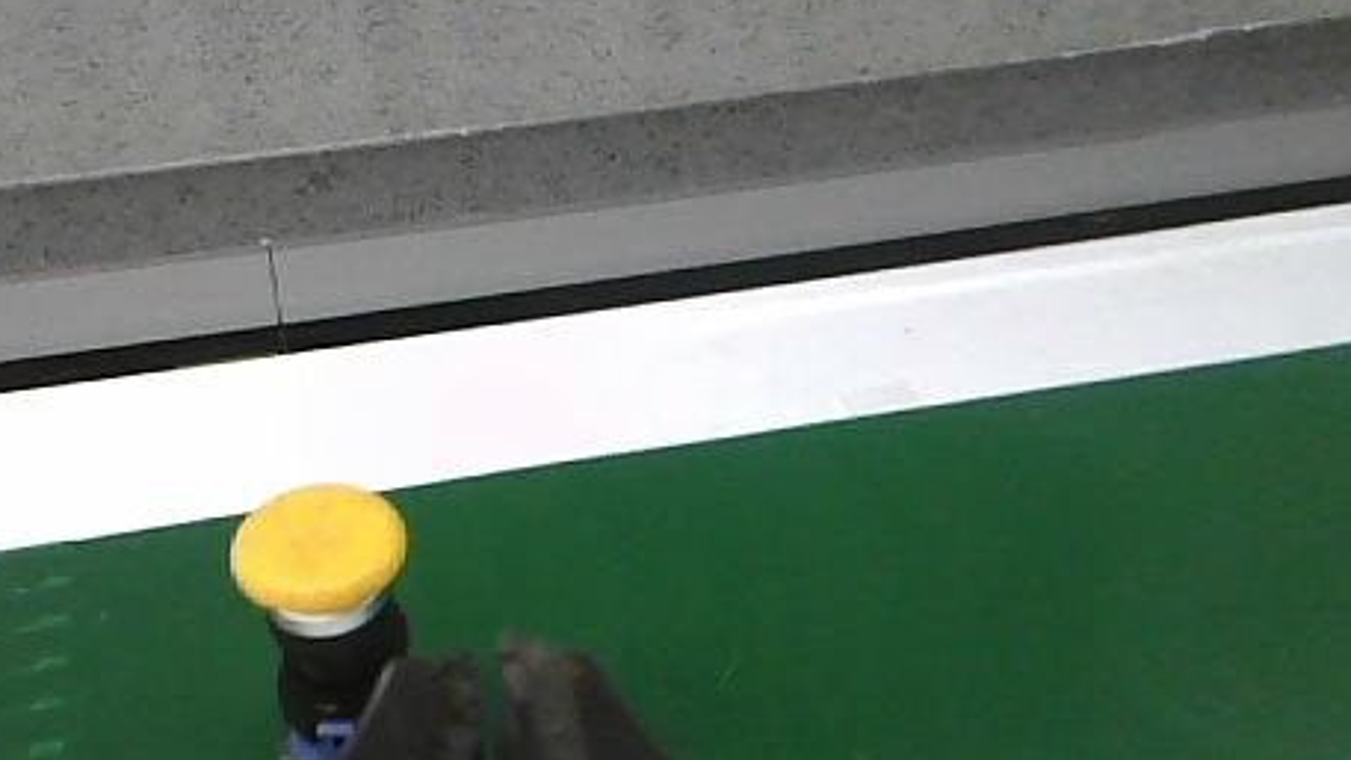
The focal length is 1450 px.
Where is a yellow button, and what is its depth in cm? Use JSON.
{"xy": [317, 548], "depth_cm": 31.2}
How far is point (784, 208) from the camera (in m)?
0.599
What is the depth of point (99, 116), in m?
0.564
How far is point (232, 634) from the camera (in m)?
0.393
